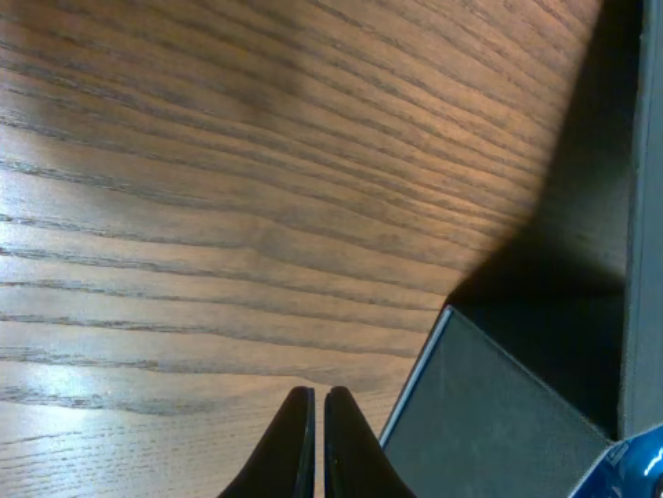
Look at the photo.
Input: which one closer to camera, point (x=550, y=184) or point (x=6, y=316)?
Output: Point (x=6, y=316)
Input: which one closer to camera, point (x=645, y=389) or point (x=419, y=363)?
Output: Point (x=645, y=389)
Input: which one closer to camera, point (x=427, y=266) or point (x=43, y=417)?
Output: Point (x=43, y=417)
Input: Is point (x=217, y=267) in excess of 0.29 m from the lens? Write 1 for yes and 0 for no.
Output: 0
